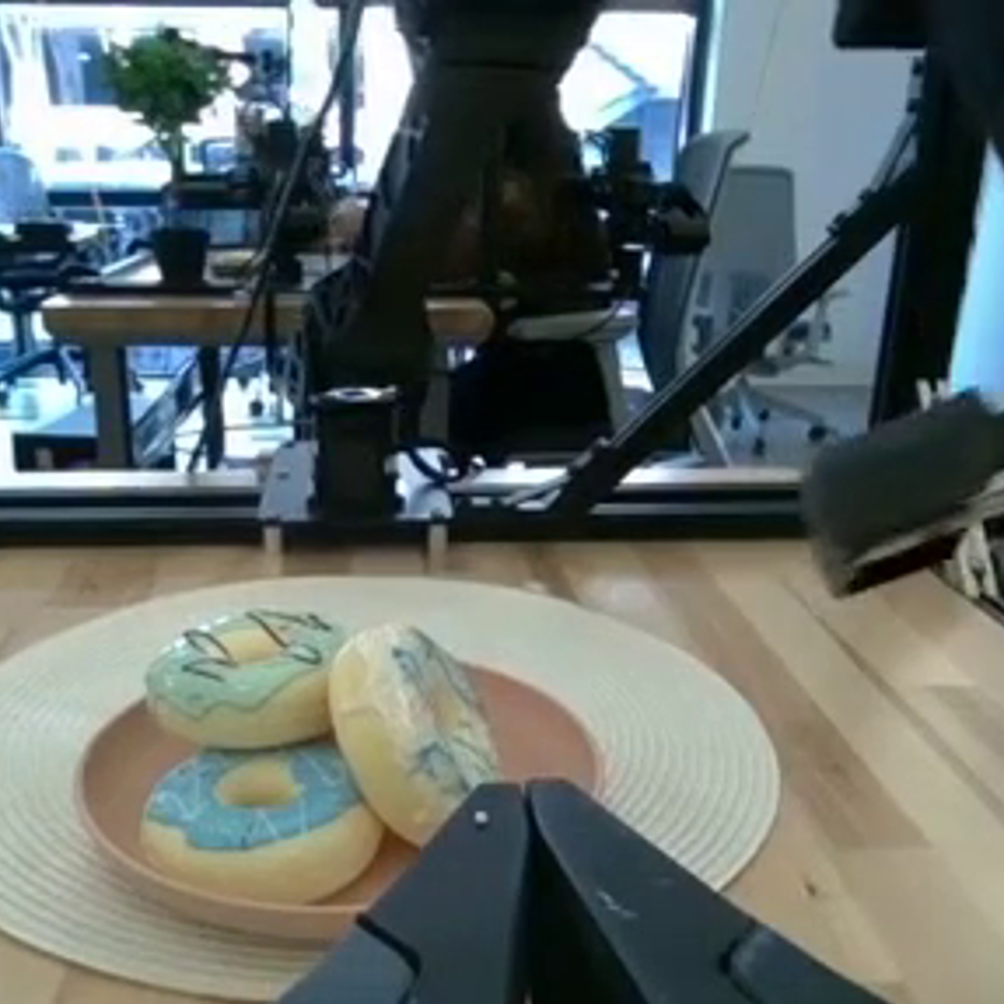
If you reflected this image in a mirror held along its bottom edge, would the reflection show the pale donut located at (260, 827) to the left or right of the cream donut located at (414, 746)? Answer: left
If the photo were rotated 90 degrees counterclockwise, would the pale donut located at (260, 827) appear above or below the cream donut located at (414, 746)? Answer: below
